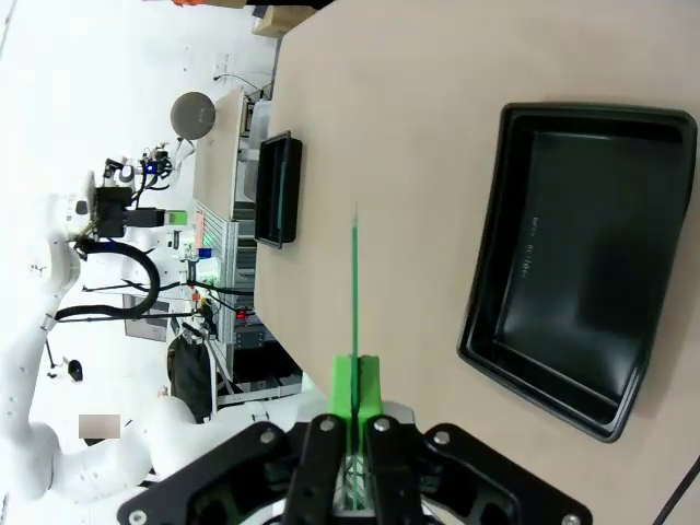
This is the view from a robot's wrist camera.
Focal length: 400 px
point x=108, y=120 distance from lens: 247.5 cm
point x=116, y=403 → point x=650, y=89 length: 355.6 cm
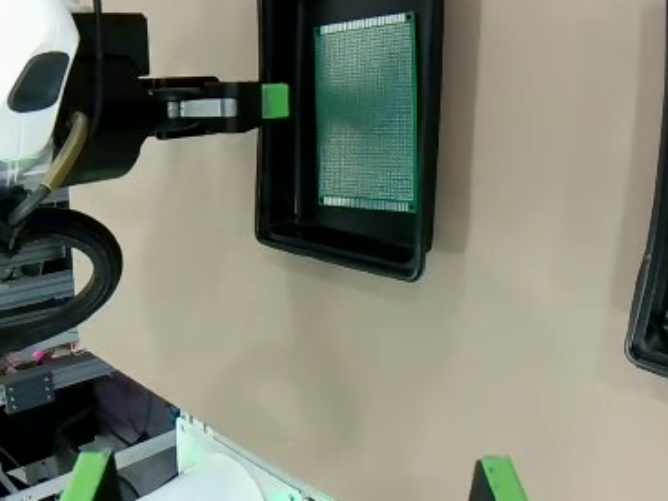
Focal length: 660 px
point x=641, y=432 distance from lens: 31.2 cm
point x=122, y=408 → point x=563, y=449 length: 245.8 cm
